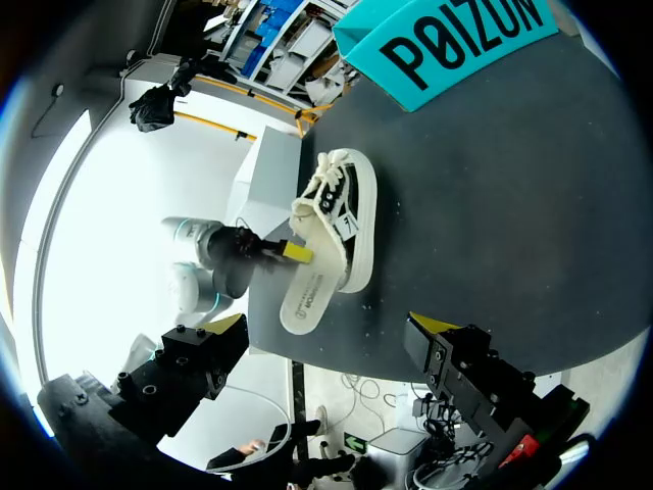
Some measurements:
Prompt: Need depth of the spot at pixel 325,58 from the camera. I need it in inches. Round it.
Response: 72

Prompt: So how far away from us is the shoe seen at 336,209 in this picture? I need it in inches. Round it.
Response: 12

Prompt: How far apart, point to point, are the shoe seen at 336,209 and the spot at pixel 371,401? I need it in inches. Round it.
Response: 51

